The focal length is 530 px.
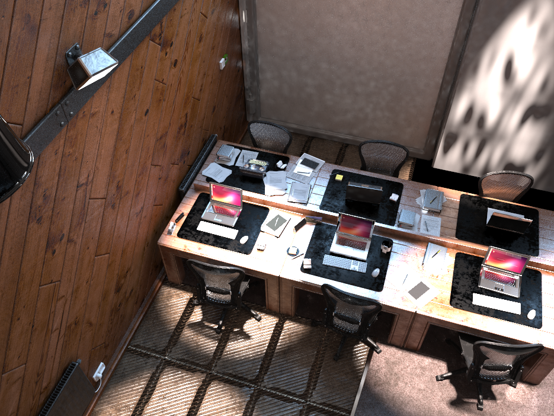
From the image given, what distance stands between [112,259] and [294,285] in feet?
5.89

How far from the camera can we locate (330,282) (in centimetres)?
522

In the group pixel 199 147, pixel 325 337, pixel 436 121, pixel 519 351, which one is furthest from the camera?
pixel 436 121

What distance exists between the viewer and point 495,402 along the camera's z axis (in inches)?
202

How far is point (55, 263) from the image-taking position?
4125 millimetres

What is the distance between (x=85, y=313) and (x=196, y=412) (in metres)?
1.47

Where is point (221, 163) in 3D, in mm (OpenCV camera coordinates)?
(-674, -533, 6364)

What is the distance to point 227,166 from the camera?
6335mm

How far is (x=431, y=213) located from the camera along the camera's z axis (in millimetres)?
5810

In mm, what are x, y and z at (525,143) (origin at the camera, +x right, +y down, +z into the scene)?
(3039, -794, 6430)

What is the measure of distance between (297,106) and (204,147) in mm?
1771

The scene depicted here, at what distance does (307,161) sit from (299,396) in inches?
106

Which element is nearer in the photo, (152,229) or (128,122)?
(128,122)

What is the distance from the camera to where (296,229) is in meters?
5.64

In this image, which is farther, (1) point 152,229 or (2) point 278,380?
(1) point 152,229

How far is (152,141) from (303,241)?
1859 mm

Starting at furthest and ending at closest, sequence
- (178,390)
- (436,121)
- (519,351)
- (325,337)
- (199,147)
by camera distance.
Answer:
(436,121) > (199,147) > (325,337) > (178,390) > (519,351)

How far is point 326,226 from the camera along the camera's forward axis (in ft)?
18.7

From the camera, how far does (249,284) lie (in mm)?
5999

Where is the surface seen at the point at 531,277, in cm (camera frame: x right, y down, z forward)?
(254, 70, 523)

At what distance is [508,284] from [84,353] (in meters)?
4.12

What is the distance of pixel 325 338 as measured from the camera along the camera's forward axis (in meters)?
5.64

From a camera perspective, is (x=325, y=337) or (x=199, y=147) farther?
(x=199, y=147)
